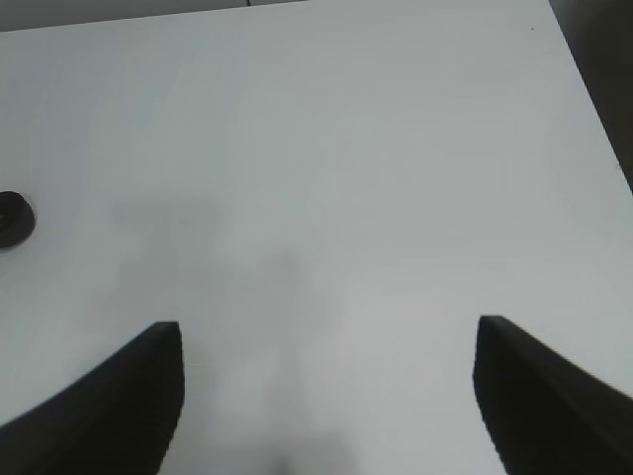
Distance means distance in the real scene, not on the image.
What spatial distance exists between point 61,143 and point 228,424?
1.080 feet

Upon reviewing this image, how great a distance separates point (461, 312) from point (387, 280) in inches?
2.40

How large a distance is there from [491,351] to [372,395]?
0.859ft

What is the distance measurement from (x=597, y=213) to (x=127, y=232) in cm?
40.5

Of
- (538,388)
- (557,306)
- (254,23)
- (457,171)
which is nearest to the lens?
(538,388)

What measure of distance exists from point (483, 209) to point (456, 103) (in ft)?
0.428

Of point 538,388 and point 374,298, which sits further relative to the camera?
point 374,298

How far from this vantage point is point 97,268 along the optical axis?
41.8 centimetres

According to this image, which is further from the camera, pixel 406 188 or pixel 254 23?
pixel 254 23

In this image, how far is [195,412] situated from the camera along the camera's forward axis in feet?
0.303

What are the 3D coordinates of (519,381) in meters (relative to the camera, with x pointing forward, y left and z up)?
(0.086, -0.035, -0.028)

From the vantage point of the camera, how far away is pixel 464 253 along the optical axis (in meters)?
0.407

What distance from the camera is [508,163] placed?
1.498 feet

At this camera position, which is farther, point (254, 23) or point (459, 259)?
point (254, 23)

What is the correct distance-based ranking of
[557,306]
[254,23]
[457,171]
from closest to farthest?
1. [557,306]
2. [457,171]
3. [254,23]

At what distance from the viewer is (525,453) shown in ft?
0.225

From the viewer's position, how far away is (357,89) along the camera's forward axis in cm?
52.1

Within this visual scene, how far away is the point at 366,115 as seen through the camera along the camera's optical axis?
0.500 meters

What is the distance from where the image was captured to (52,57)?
577 mm

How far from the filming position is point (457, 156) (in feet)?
1.522

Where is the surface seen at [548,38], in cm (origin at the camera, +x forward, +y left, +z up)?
(55.1, -25.5, 20.1)

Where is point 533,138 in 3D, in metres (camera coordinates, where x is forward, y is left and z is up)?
(0.472, -0.205, 0.078)

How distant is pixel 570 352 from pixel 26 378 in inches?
15.66
